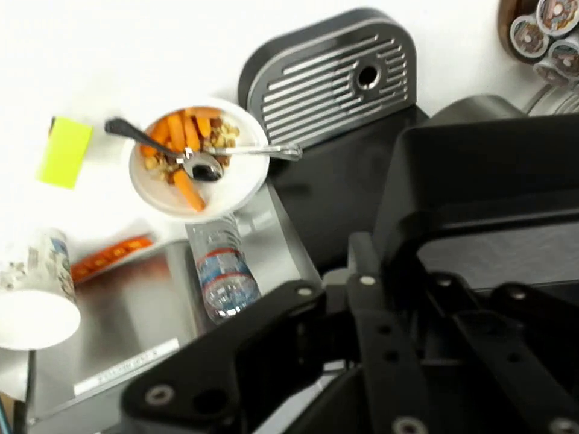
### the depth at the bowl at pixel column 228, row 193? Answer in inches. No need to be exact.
21 inches

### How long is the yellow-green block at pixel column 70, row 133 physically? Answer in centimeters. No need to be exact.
6 centimeters

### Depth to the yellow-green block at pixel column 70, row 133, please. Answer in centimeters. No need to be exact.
40 centimeters

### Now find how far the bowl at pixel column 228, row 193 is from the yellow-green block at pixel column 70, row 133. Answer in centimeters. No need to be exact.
19 centimeters

